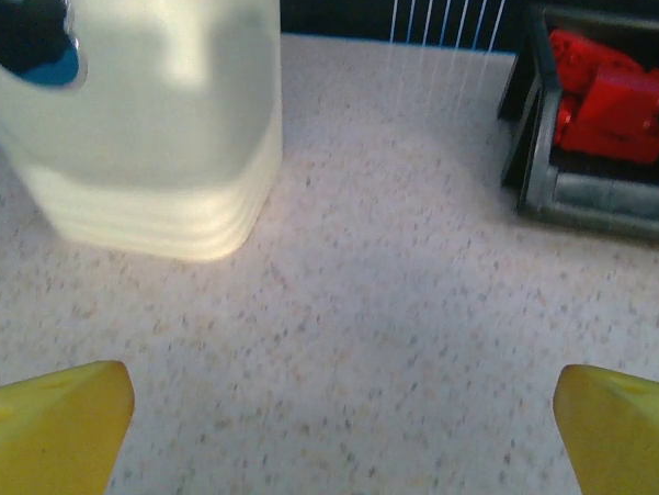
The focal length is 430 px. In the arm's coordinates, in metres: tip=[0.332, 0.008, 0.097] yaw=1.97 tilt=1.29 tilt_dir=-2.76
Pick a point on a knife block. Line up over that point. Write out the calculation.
Knife block: at (150, 112)
Going straight down, the gripper lands: below the picture
Error right in the picture ≈ -0.075 m
Error up in the picture ≈ 0.106 m
Picture right, in the arm's axes = (cos(yaw), sin(yaw)) = (cos(1.97), sin(1.97)) = (-0.389, 0.921)
Picture up, in the arm's axes = (-sin(yaw), cos(yaw)) = (-0.921, -0.389)
Move = error right * picture right + error up * picture up = -0.075 * (-0.389, 0.921) + 0.106 * (-0.921, -0.389) = (-0.068, -0.110) m
Goal = tip + move = (0.332, 0.008) + (-0.068, -0.110) = (0.264, -0.102) m
Distance to move = sqrt((-0.068)^2 + (-0.110)^2) = 0.129 m
Lined up before the move (within 0.02 m)? 0.129 >= 0.02, so no
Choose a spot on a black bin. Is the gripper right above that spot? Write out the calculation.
Black bin: at (599, 193)
Going straight down, the gripper lands: below the picture
Error right in the picture ≈ 0.137 m
Error up in the picture ≈ 0.132 m
Picture right, in the arm's axes = (cos(yaw), sin(yaw)) = (cos(1.97), sin(1.97)) = (-0.389, 0.921)
Picture up, in the arm's axes = (-sin(yaw), cos(yaw)) = (-0.921, -0.389)
Move = error right * picture right + error up * picture up = 0.137 * (-0.389, 0.921) + 0.132 * (-0.921, -0.389) = (-0.175, 0.075) m
Goal = tip + move = (0.332, 0.008) + (-0.175, 0.075) = (0.157, 0.083) m
Distance to move = sqrt((-0.175)^2 + 0.075^2) = 0.190 m
Lined up (within 0.02 m)? 0.190 >= 0.02, so no
